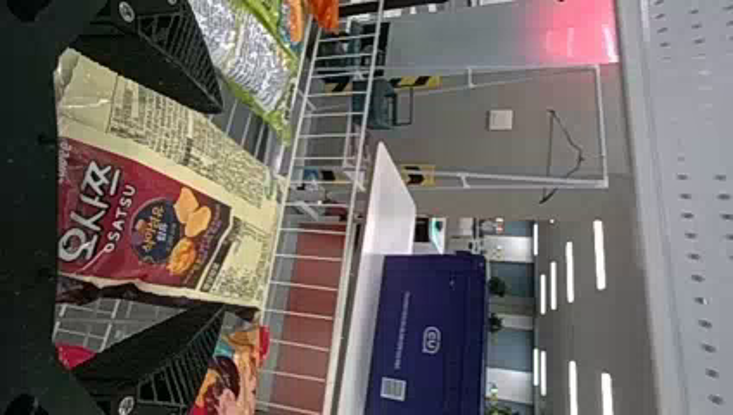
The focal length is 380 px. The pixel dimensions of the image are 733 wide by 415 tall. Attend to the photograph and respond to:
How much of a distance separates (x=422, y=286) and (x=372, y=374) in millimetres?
299

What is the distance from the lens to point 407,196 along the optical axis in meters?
1.53

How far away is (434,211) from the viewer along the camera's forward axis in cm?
271.7

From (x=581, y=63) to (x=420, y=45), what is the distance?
97.2cm

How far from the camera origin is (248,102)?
1.109 ft

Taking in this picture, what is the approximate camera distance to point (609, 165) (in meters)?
1.89

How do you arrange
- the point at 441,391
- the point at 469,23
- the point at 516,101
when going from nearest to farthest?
1. the point at 441,391
2. the point at 516,101
3. the point at 469,23

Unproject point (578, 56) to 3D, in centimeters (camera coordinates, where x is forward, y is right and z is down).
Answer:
(211.1, 116.8, -84.9)

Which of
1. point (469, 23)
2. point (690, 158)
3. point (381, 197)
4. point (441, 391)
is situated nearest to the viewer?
point (690, 158)

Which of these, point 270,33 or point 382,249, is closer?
point 270,33

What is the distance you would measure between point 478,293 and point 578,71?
5.470ft

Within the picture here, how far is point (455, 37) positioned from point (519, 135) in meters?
0.82

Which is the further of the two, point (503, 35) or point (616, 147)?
point (503, 35)

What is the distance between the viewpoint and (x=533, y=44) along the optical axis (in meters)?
2.22

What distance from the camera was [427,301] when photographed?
113.3 centimetres

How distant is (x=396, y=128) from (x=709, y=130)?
2122mm

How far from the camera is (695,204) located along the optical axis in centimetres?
28.6

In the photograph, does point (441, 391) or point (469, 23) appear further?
point (469, 23)

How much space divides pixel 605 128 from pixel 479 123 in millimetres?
646

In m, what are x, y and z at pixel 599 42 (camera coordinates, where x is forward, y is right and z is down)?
(2.090, 1.274, -0.919)

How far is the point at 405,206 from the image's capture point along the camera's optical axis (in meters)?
1.49

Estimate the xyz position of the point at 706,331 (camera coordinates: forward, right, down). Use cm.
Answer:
(26.0, 23.3, 8.7)

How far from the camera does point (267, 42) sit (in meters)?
0.32
